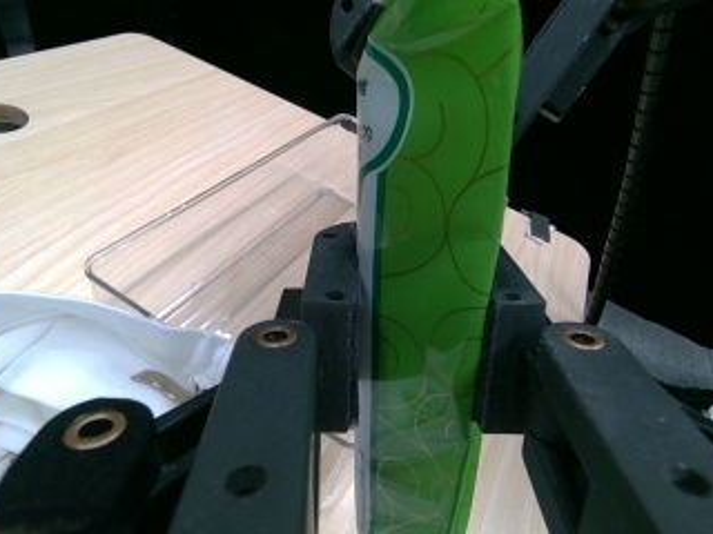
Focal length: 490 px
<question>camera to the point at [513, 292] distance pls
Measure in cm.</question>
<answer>Approximately 8.4 centimeters.</answer>
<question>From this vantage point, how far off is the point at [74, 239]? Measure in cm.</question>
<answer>Depth: 33.7 centimeters.</answer>
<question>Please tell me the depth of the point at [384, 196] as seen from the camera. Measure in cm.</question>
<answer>I'd estimate 7.5 centimeters.</answer>
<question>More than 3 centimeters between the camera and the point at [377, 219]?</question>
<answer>yes</answer>
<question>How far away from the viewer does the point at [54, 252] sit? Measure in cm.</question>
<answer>About 32.4 centimeters from the camera.</answer>
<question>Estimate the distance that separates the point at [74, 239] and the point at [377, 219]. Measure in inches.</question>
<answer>Just about 12.9 inches.</answer>
